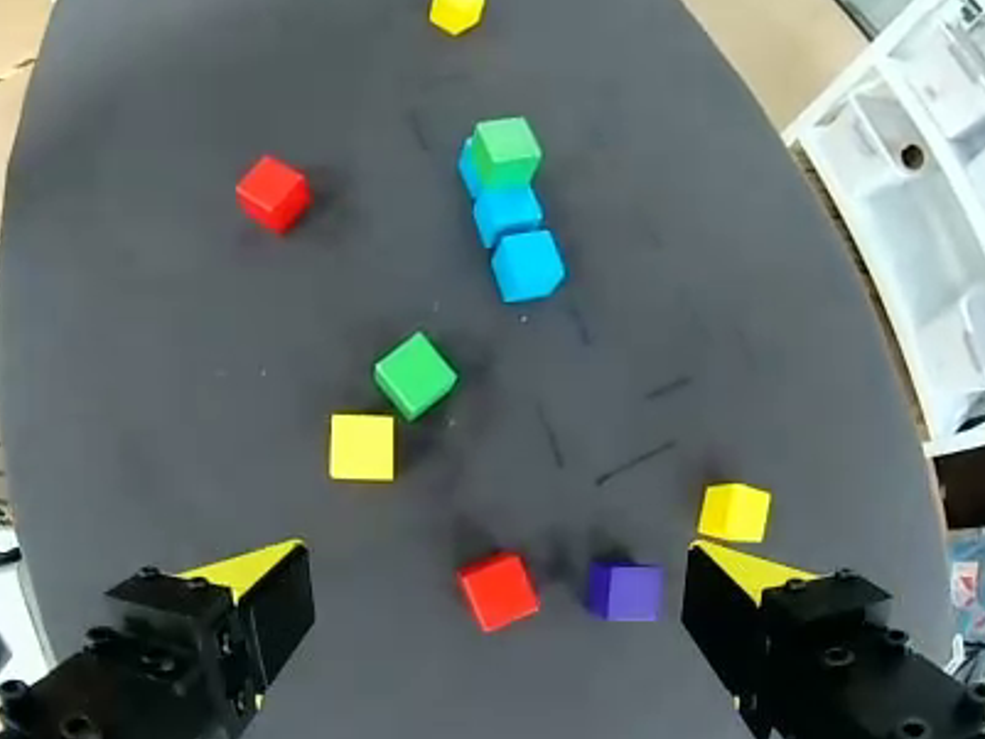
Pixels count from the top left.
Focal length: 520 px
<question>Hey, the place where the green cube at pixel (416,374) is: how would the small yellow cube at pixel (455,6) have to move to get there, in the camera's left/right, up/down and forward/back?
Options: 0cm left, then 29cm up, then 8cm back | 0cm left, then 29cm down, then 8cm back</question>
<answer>0cm left, then 29cm down, then 8cm back</answer>
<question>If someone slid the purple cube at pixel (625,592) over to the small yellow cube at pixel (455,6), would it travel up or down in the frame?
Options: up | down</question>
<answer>up</answer>
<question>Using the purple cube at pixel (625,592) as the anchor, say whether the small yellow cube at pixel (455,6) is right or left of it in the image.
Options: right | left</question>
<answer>left</answer>
